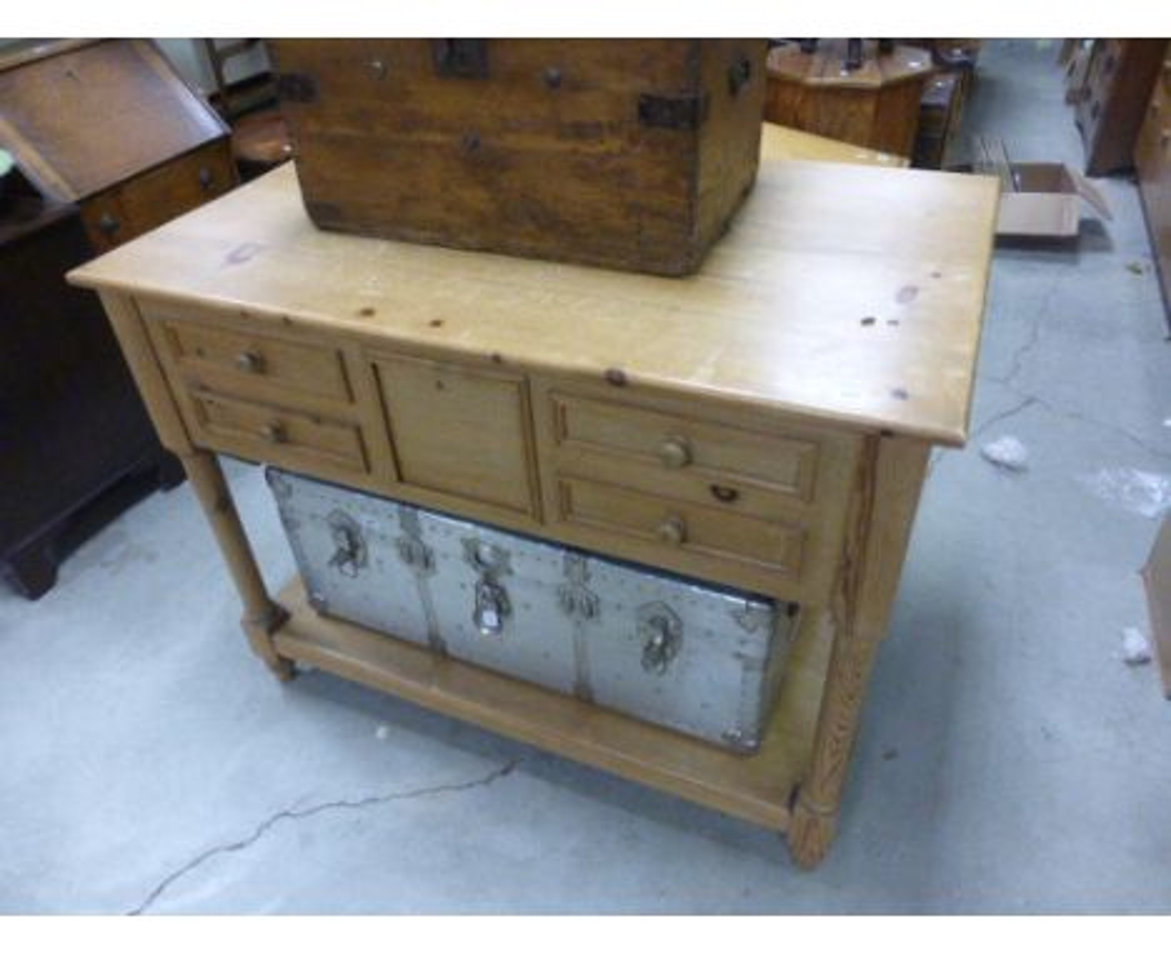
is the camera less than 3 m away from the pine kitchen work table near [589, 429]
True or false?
true

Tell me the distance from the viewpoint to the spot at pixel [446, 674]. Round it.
2.2 m

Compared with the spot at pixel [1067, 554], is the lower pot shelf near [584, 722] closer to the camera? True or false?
true

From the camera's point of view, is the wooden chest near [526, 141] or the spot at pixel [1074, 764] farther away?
the spot at pixel [1074, 764]

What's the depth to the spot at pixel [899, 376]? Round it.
1.4 m

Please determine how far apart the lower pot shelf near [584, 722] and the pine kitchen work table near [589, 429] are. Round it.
0.7 m

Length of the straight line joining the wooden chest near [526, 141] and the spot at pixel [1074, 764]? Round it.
1.5 m

